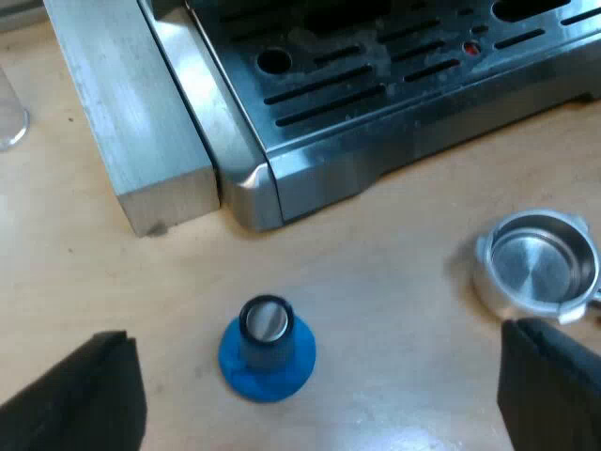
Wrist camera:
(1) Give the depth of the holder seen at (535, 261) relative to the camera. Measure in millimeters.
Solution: 319 millimeters.
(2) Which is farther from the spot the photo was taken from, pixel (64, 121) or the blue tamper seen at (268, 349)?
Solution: Pixel (64, 121).
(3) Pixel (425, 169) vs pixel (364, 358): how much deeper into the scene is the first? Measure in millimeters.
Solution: 54 millimeters.
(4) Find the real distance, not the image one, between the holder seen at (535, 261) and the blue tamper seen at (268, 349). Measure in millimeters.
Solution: 166 millimeters.
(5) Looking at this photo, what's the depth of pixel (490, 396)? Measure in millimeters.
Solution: 306 millimeters.
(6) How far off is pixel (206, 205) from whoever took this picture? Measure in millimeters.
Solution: 331 millimeters.
